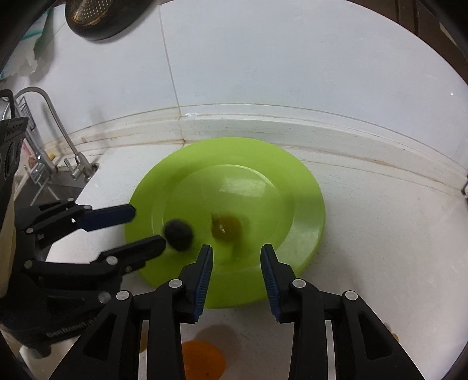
Is the round lime-green plate near <251, 180> on the right-hand or left-hand side of the dark round fruit near <177, 232> in this picture?
[a] right
[b] left
a
At a 60 millimeters opening, is the dark round fruit near <177, 232> too wide for the gripper fingers?
[a] Yes
[b] No
b
